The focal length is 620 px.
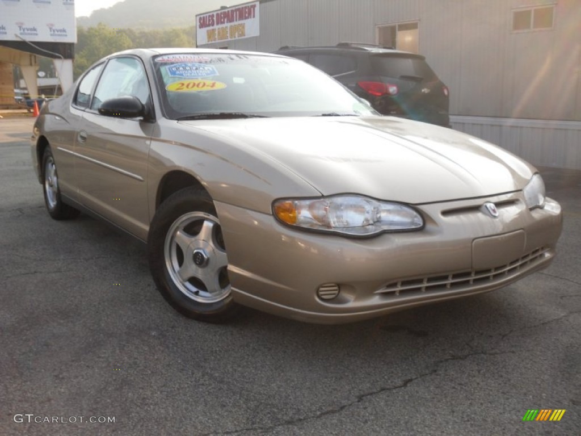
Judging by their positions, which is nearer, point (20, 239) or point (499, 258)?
point (499, 258)

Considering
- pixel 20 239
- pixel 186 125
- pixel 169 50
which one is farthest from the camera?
pixel 20 239

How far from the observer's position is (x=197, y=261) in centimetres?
318

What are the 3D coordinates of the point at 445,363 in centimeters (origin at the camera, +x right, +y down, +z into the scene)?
(70, 65, 278)

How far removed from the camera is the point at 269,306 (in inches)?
109

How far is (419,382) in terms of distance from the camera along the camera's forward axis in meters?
2.60

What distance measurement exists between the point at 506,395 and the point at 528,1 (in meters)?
9.54

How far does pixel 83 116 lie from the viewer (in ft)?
15.1

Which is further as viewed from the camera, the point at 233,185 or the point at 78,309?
the point at 78,309

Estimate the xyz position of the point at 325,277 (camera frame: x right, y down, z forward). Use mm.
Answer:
(145, 246, 2557)

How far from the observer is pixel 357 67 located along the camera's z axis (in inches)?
328

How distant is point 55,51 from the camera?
3253 centimetres

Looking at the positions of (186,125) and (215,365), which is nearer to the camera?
(215,365)

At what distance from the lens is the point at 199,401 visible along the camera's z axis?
2.46 m

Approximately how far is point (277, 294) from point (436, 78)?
710 centimetres

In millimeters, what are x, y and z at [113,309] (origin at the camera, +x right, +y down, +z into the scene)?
(-992, 513, 3447)

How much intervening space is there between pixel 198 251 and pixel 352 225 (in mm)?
950

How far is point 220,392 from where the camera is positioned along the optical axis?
2533mm

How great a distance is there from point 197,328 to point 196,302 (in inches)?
5.4

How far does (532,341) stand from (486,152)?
1.04 metres

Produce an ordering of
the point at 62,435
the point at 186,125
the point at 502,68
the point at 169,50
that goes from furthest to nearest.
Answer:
the point at 502,68
the point at 169,50
the point at 186,125
the point at 62,435

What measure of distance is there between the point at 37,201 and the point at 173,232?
3803 millimetres

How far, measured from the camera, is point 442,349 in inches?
115
